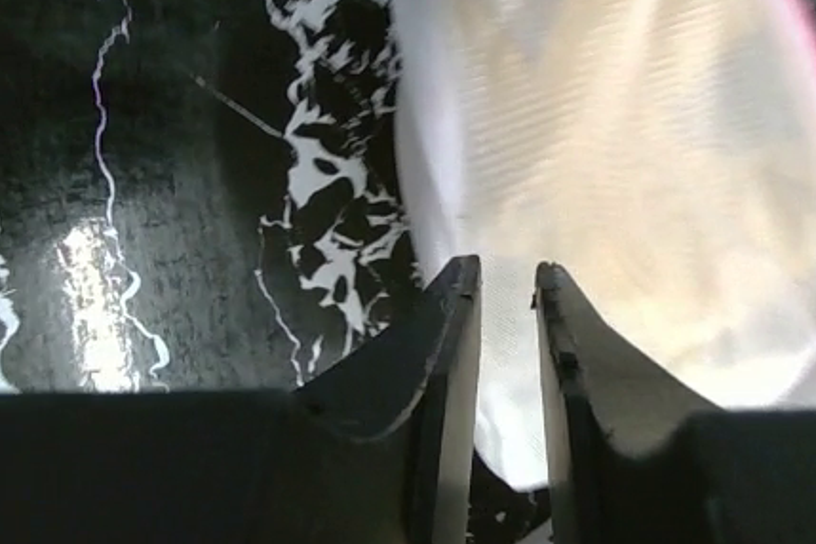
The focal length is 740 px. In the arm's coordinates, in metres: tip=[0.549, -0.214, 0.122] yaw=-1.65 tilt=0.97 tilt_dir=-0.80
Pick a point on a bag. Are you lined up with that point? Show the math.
Bag: at (670, 90)
Going straight down, the gripper lands at: (266, 183)
Error right in the picture ≈ 0.078 m
Error up in the picture ≈ 0.031 m
Picture right, in the arm's axes = (cos(yaw), sin(yaw)) = (cos(-1.65), sin(-1.65)) = (-0.079, -0.997)
Picture up, in the arm's axes = (-sin(yaw), cos(yaw)) = (0.997, -0.079)
Move = error right · picture right + error up · picture up = 0.078 · (-0.079, -0.997) + 0.031 · (0.997, -0.079) = (0.025, -0.080) m
Goal = tip + move = (0.549, -0.214) + (0.025, -0.080) = (0.574, -0.294) m
Distance to move = √(0.025² + (-0.080)²) = 0.084 m
Lined up (within 0.02 m)? 0.084 ≥ 0.02, so no
